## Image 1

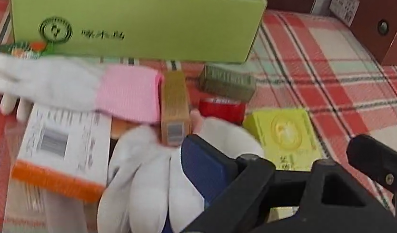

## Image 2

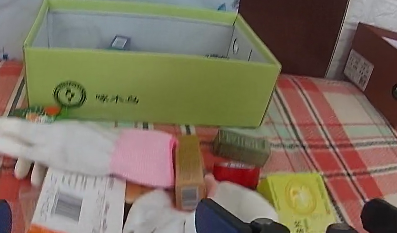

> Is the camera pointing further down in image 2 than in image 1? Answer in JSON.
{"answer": "no"}
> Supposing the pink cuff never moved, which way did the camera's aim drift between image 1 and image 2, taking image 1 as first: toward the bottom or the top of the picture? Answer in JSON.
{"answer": "the top"}
